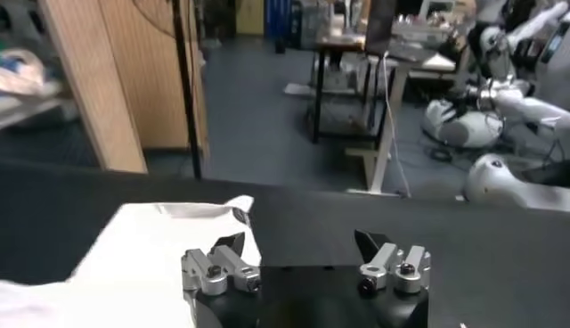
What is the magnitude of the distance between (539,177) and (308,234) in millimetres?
1660

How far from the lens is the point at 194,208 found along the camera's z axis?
37.1 cm

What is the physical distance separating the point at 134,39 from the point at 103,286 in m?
1.608

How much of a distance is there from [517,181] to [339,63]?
2.633 meters

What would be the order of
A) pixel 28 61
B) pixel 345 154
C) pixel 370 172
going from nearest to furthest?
pixel 28 61
pixel 370 172
pixel 345 154

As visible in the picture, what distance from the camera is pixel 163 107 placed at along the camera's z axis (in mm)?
1750

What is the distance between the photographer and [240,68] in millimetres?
4249

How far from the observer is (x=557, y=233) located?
0.366 m

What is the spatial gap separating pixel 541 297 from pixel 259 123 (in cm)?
245.3

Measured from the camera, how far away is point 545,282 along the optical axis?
0.306 meters

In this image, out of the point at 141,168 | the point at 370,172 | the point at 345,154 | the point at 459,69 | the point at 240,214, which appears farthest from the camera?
the point at 459,69

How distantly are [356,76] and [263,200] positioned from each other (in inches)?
132.36

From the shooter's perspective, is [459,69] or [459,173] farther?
[459,69]

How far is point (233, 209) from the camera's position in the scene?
379 mm

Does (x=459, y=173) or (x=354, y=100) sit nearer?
(x=459, y=173)

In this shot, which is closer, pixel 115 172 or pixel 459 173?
pixel 115 172

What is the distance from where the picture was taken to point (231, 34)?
6.343 meters

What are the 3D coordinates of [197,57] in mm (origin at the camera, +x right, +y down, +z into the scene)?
(-533, -661, 1742)

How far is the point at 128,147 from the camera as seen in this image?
1293 millimetres

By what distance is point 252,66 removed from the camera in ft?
14.204

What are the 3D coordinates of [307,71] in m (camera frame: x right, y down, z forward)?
(0.305, -1.391, 4.219)

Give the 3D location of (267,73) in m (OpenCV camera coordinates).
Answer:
(-0.260, -1.305, 4.032)

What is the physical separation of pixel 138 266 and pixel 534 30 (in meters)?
2.491
